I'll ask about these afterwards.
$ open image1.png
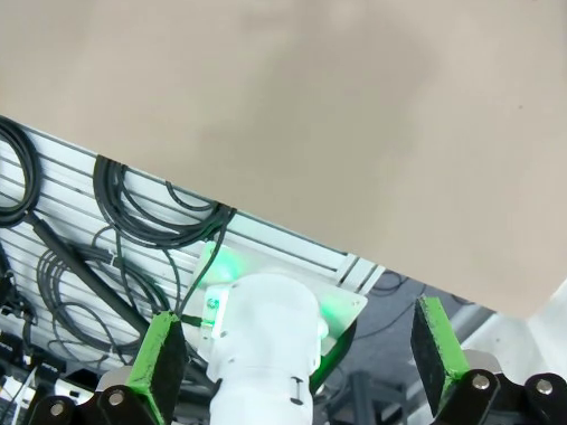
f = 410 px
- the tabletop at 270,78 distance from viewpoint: 279 millimetres
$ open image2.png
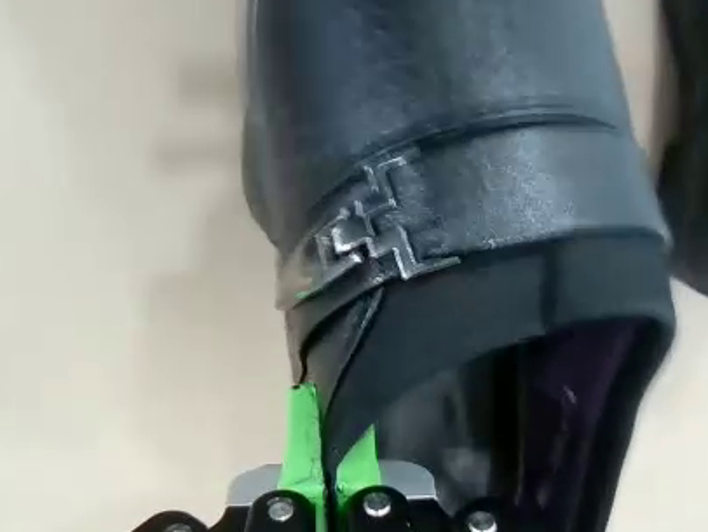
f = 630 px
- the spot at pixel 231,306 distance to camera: 302 millimetres
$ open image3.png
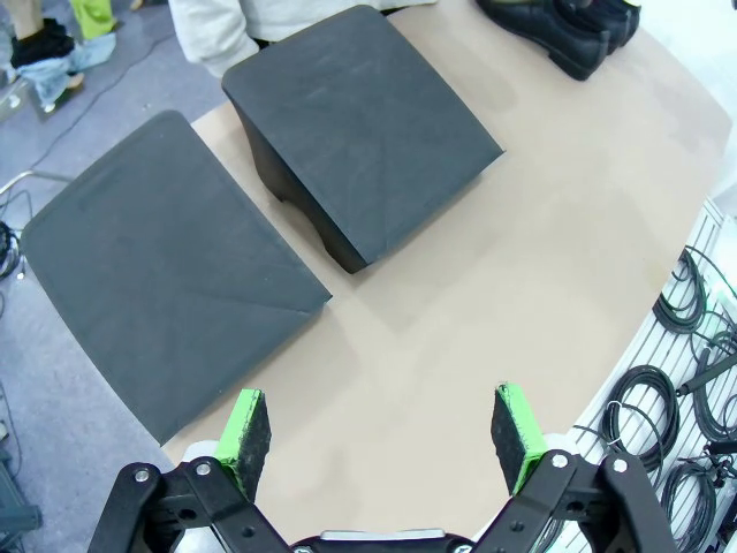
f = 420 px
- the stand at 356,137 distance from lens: 408 millimetres
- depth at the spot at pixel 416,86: 433 millimetres
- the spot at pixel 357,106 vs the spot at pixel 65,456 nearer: the spot at pixel 357,106
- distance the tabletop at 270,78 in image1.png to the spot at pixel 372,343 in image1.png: 1661 millimetres
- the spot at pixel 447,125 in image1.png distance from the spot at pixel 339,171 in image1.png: 92 millimetres
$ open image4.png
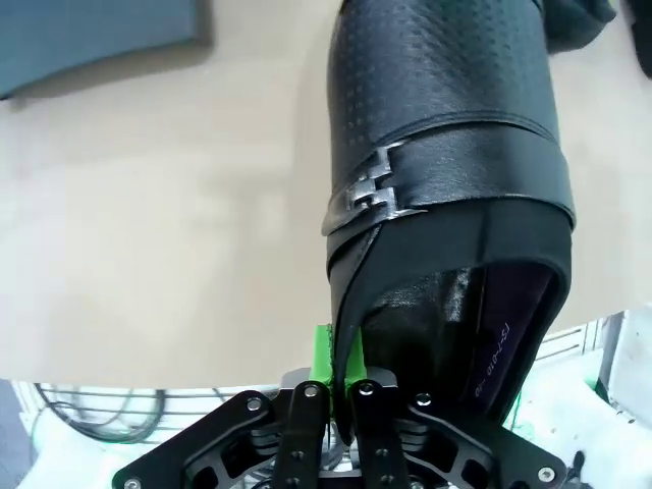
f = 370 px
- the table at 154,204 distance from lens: 287 millimetres
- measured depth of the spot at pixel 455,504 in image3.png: 386 millimetres
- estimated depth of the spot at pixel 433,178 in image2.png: 110 millimetres
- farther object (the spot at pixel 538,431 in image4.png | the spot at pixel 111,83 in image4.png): the spot at pixel 538,431 in image4.png
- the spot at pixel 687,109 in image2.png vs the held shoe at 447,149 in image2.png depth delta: 180 millimetres
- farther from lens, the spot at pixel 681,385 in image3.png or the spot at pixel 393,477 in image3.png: the spot at pixel 681,385 in image3.png
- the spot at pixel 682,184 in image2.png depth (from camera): 290 millimetres
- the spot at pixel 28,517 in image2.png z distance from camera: 305 millimetres
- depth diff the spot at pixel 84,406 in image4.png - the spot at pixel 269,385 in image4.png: 123 millimetres
